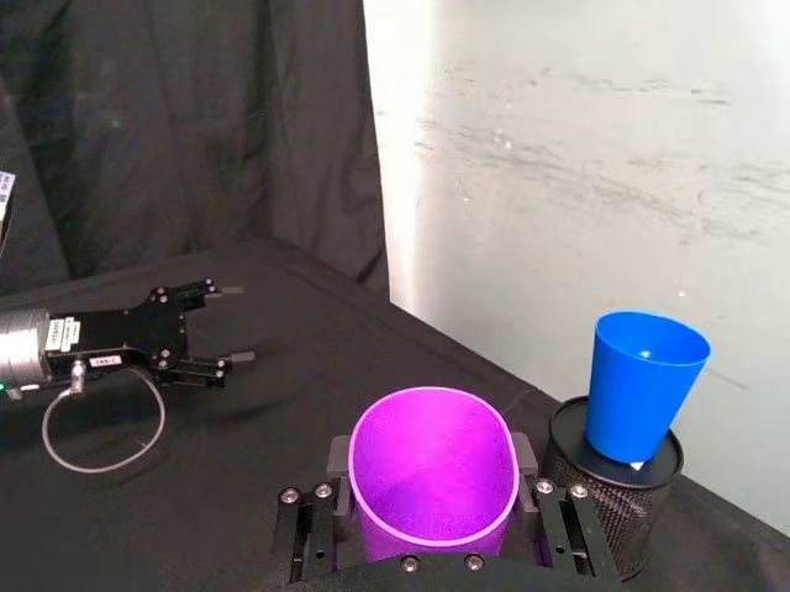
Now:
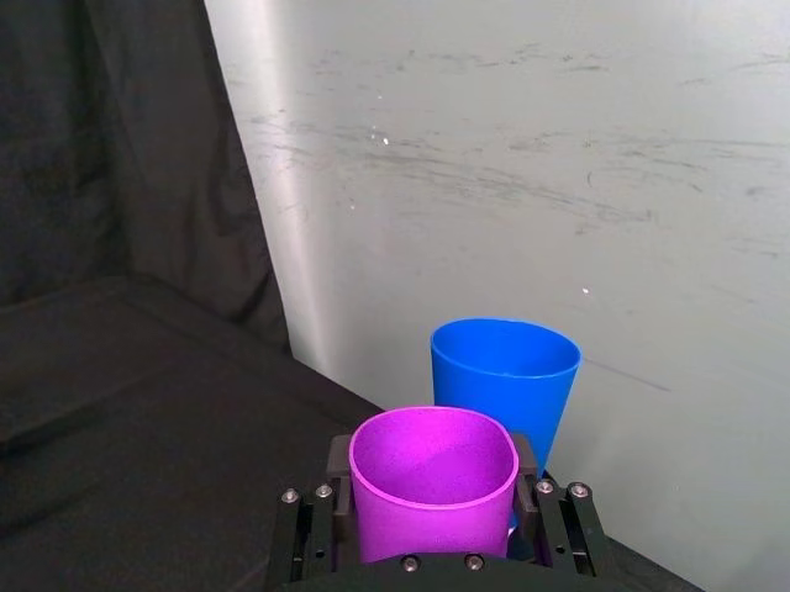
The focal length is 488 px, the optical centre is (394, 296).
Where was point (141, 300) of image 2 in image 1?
[287, 261]
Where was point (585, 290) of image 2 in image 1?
[682, 293]
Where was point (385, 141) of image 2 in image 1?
[508, 145]
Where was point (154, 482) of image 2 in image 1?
[335, 400]
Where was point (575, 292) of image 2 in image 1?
[672, 294]
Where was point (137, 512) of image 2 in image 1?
[328, 418]
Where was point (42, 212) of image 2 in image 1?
[213, 181]
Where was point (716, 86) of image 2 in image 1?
out of view
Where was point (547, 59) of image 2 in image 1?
[676, 90]
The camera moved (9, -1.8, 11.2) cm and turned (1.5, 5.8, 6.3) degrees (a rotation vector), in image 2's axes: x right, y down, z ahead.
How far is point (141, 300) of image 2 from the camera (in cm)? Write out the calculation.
In image 1: (287, 261)
Lens distortion: small
Without the rotation = (287, 261) rotated by (-1.5, -5.8, -6.3) degrees = (232, 288)
Shift in x = 232 - 141 = 91 px
Pixels from centre = 232 - 394 = -162 px
Depth = (focal length · move right - pixels from centre · move ahead) / shift = (488 · 9 - (-162) · 11.2) / 91 = (4392 - (-1814.4)) / 91 = 6206.4 / 91 = 68.2 cm
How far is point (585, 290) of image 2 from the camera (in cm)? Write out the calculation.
In image 1: (682, 293)
Lens distortion: small
Without the rotation = (682, 293) rotated by (-1.5, -5.8, -6.3) degrees = (618, 278)
Shift in x = 618 - 585 = 33 px
Pixels from centre = 618 - 394 = 224 px
Depth = (focal length · move right - pixels from centre · move ahead) / shift = (488 · 9 - 224 · 11.2) / 33 = (4392 - 2508.8) / 33 = 1883.2 / 33 = 57.1 cm
